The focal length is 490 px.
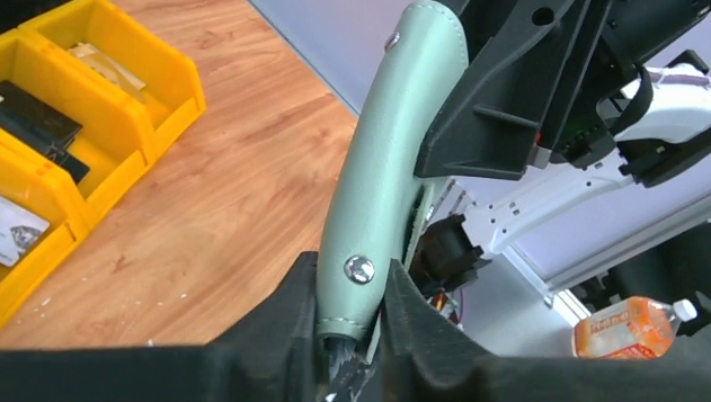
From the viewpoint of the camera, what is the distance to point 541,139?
0.699 feet

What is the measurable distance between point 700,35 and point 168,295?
2.515 ft

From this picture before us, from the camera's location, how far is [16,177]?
1.365 ft

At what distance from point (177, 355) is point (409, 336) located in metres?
0.056

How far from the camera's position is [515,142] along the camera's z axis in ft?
0.655

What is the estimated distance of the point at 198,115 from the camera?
0.622 metres

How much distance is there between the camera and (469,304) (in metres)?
0.787

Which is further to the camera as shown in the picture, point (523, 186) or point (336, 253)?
point (523, 186)

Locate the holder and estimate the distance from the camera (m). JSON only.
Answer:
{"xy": [394, 140], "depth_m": 0.125}

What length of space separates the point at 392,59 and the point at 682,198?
81.7 cm

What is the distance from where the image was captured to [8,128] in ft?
1.506

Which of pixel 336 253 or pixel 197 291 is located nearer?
pixel 336 253

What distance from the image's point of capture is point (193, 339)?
494 millimetres

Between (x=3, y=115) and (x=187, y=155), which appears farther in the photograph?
(x=187, y=155)

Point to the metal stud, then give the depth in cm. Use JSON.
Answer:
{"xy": [358, 269], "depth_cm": 10.7}

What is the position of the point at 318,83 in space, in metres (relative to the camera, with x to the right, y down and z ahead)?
(-0.067, -0.210, 0.871)

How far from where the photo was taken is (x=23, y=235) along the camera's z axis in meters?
0.425

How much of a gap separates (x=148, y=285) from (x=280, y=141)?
308 mm

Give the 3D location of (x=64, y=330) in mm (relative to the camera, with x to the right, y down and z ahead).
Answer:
(-260, 116, 432)
